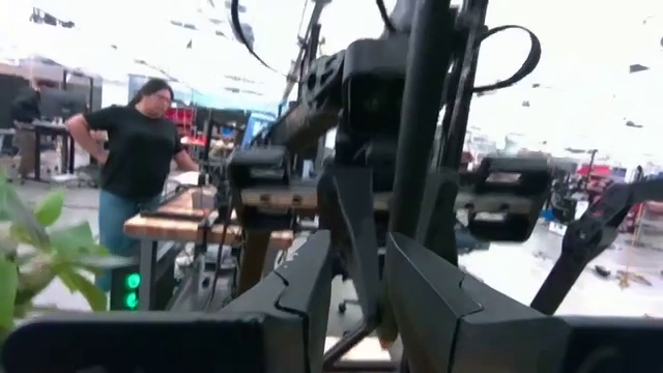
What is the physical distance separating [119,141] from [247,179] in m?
1.936

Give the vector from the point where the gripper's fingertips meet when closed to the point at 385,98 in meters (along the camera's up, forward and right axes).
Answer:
(0.071, 0.085, 0.020)

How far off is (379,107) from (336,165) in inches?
1.68

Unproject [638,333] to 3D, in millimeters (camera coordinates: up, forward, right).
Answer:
(-16, 36, 33)

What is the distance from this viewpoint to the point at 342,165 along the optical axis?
0.201 metres

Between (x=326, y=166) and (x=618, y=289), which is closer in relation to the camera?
(x=326, y=166)

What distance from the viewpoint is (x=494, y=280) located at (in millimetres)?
3752

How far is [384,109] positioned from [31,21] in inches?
250.10

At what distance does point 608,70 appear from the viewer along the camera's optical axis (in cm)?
409.3

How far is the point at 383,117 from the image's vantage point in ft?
0.661

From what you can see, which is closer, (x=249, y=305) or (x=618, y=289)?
(x=249, y=305)

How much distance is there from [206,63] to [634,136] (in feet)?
18.888

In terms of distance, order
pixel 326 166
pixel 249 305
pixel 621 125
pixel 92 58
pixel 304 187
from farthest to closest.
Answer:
pixel 92 58
pixel 621 125
pixel 304 187
pixel 326 166
pixel 249 305

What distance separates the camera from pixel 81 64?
15.259ft

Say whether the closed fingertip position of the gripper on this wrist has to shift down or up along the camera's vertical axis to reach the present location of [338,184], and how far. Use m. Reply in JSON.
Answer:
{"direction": "up", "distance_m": 0.021}

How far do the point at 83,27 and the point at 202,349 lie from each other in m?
6.053

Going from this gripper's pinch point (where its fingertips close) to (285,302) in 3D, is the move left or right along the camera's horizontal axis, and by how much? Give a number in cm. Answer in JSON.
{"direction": "left", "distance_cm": 1.9}

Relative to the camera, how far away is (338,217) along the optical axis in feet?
0.622

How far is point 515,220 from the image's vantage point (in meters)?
0.198

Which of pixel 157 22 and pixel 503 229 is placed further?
pixel 157 22

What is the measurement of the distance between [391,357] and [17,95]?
583.2cm

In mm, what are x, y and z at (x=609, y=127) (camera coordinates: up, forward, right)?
(794, 4294, 3571)

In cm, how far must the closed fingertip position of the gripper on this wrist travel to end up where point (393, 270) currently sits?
1.6

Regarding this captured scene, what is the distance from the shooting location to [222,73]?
463.9 centimetres

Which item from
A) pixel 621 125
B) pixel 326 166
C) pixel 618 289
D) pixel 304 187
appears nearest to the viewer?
pixel 326 166

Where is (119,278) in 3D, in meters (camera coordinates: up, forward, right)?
(-0.501, 1.872, -1.206)

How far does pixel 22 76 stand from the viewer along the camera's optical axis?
4408 mm
